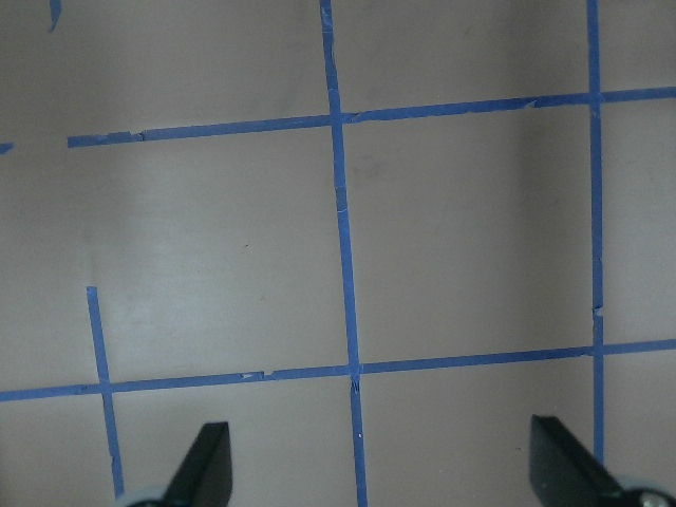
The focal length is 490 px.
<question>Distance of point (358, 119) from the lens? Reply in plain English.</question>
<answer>About 0.454 m.</answer>
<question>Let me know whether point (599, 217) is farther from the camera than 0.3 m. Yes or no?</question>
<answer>Yes</answer>
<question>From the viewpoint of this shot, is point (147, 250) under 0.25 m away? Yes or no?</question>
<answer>No</answer>
